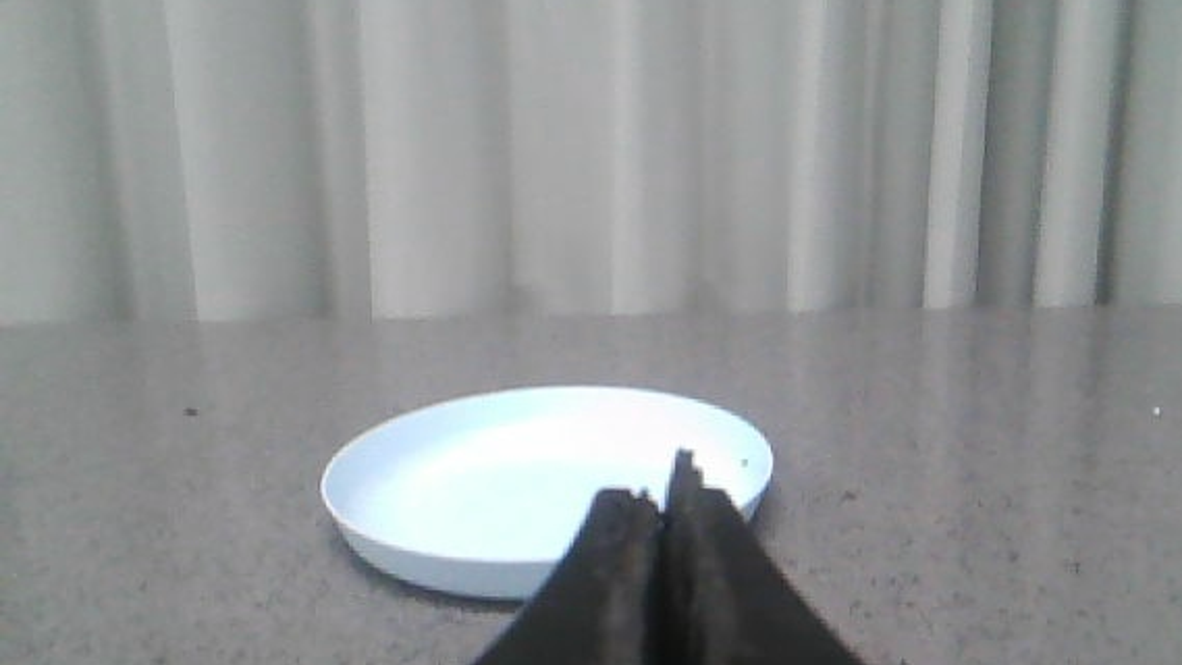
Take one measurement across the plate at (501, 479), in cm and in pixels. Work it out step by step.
Physical size ≈ 18.5 cm
Edge pixels: (345, 539), (755, 426)
Size in pixels = √((755 − 345)² + (539 − 426)²) = 425 px
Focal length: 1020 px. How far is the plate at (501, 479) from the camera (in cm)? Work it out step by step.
Distance = focal length × physical size / size in pixels = 1020 × 18.5 / 425 = 44.4 cm
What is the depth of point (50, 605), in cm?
36.2
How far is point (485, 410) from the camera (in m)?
0.506
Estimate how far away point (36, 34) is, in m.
0.714
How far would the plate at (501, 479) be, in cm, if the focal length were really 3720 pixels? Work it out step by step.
Distance = focal length × physical size / size in pixels = 3720 × 18.5 / 425 = 161.9 cm
